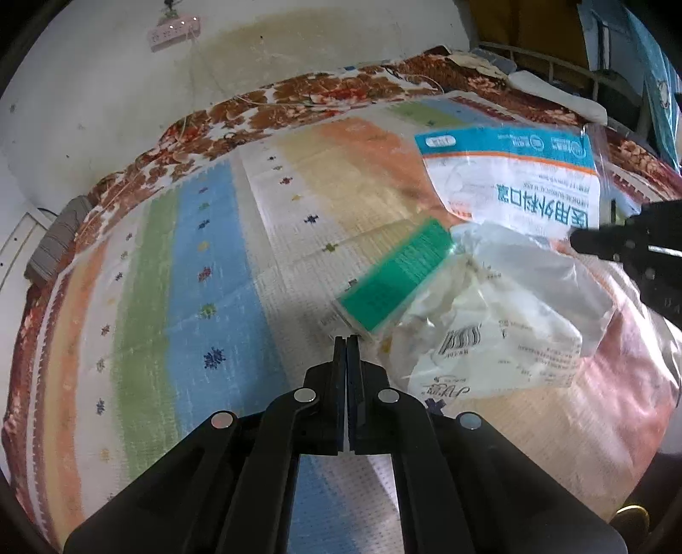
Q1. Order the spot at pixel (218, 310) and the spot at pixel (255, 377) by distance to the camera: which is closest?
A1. The spot at pixel (255, 377) is nearer.

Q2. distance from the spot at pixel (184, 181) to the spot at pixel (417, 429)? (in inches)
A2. Best guess: 24.6 inches.

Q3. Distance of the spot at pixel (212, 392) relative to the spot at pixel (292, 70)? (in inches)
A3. approx 39.1 inches

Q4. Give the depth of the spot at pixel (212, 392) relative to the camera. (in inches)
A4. About 7.3 inches from the camera.

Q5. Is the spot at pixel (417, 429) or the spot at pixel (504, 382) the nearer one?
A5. It's the spot at pixel (417, 429).

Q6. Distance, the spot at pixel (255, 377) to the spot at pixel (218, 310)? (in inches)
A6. roughly 3.4 inches

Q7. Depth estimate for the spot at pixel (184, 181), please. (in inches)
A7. About 18.9 inches.

